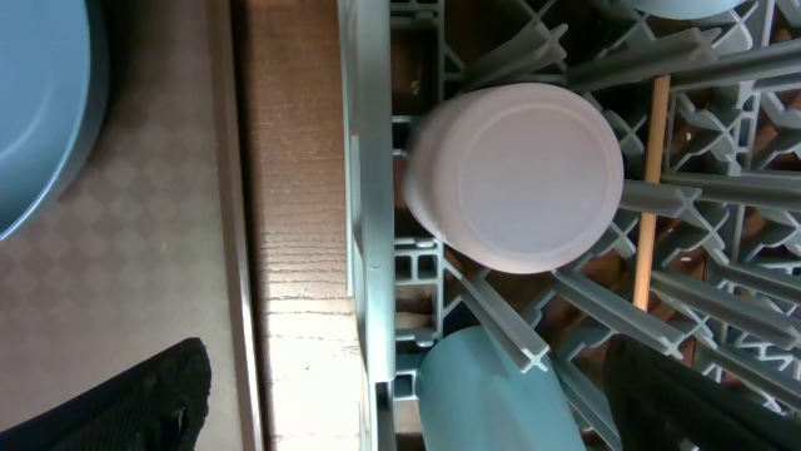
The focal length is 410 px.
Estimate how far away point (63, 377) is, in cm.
21.3
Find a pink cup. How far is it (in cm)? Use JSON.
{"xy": [520, 176], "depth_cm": 11.6}
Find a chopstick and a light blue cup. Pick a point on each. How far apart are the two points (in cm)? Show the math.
Chopstick: at (653, 140), depth ≈ 20.0 cm
Light blue cup: at (501, 388), depth ≈ 16.7 cm
Offset in the image plane ≈ 13.8 cm
Depth offset = 20.0 − 16.7 = 3.3 cm
Straight-line distance = √(offset in the image plane² + depth offset²) = √(13.8² + 3.3²) = 14.2 cm
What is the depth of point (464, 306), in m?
0.219
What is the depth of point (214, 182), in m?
0.205
